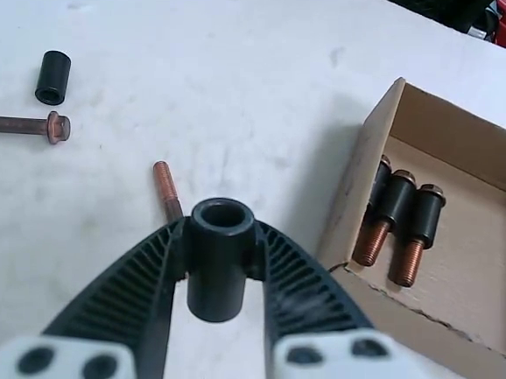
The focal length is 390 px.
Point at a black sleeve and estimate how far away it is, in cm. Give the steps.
Location: (219, 265)
Edges: (221, 198), (227, 321)
Span in the image = √((227 - 221)² + (321 - 198)²) = 123 px
Physical span ≈ 4.1 cm
Distance = focal length · physical span / span in the image = 390 · 4.1 / 123 = 13.0 cm
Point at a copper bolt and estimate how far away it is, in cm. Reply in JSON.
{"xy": [166, 188], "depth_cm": 23.8}
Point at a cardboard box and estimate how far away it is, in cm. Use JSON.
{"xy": [357, 178], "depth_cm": 23.4}
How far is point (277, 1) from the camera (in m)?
0.38
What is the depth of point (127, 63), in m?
0.30
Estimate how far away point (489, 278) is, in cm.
25.5
